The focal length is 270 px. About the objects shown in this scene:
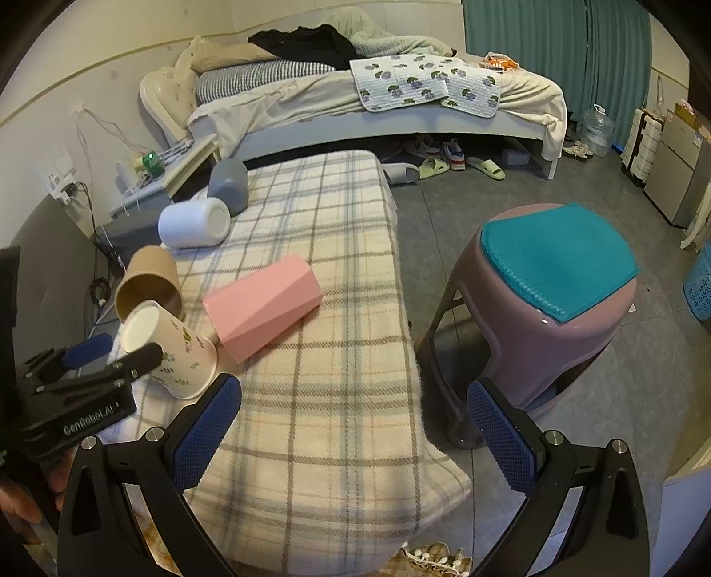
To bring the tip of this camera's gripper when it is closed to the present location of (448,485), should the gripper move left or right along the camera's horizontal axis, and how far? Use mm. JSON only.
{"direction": "right", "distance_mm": 81}

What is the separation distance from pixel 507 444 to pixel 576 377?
0.591 meters

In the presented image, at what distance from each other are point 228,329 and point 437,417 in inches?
24.13

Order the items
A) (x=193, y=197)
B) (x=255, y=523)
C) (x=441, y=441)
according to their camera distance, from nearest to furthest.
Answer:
(x=255, y=523) < (x=193, y=197) < (x=441, y=441)

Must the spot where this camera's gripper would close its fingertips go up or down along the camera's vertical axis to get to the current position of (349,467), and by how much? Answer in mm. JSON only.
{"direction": "down", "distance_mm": 84}

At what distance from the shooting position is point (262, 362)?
0.233 meters

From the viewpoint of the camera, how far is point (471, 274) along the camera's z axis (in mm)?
367

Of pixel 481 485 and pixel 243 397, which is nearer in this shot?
pixel 243 397

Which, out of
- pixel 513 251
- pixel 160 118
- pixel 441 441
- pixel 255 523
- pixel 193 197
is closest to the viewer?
pixel 255 523

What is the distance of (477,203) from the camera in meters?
1.114

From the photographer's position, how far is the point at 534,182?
3.909 ft

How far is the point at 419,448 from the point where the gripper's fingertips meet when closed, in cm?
9.6

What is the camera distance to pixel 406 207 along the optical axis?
1.150 meters

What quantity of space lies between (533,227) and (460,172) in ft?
3.735

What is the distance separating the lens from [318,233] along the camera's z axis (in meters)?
0.330

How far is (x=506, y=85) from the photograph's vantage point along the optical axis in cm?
82.5

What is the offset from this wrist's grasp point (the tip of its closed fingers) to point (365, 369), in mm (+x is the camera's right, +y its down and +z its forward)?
(7, 21, 86)

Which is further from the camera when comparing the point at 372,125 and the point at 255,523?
the point at 372,125

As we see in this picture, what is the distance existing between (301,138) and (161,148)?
0.803 metres

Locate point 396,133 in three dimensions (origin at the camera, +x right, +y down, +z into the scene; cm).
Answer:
(19.2, -76.6, 110.0)

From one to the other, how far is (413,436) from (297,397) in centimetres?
9.6

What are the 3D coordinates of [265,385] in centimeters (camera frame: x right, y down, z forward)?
(-7.7, 7.5, 21.9)

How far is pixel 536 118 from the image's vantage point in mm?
900

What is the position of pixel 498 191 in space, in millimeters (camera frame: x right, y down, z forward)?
(711, -529, 1155)

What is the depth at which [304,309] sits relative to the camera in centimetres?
23.7

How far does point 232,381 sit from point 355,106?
1.276m

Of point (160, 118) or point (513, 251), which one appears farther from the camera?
point (160, 118)
